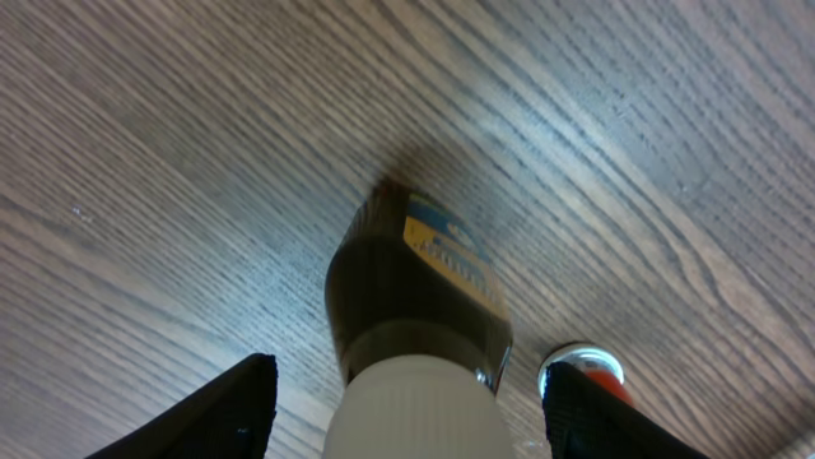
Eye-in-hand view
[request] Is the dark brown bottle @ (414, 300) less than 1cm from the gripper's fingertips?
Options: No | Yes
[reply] No
